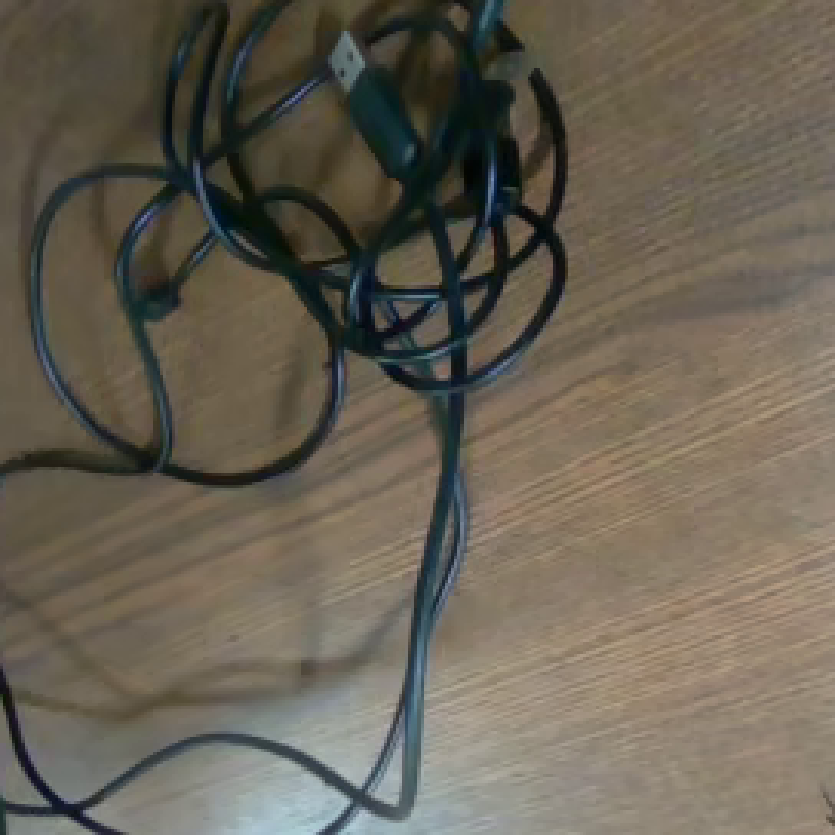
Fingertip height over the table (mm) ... 195
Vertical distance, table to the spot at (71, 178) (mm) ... 0
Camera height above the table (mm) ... 273
